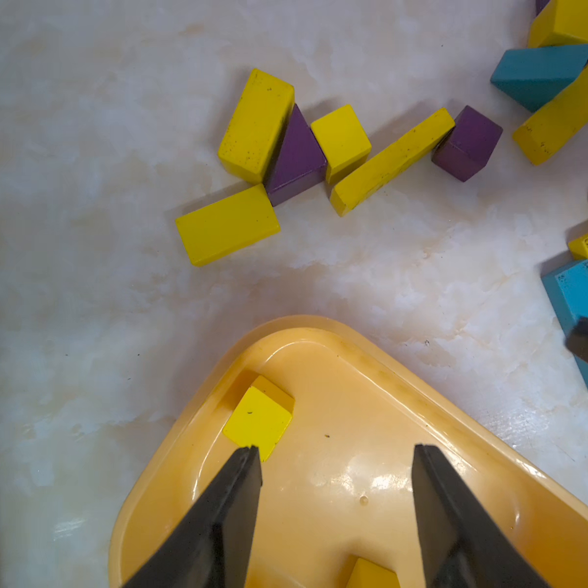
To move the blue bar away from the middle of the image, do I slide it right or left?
right
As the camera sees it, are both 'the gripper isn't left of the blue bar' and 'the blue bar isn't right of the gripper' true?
no
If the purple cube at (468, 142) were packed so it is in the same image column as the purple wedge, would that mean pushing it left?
yes
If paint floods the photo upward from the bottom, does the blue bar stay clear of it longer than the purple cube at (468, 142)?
no
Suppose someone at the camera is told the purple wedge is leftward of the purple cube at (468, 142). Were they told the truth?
yes
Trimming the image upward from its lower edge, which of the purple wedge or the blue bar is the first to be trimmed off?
the blue bar
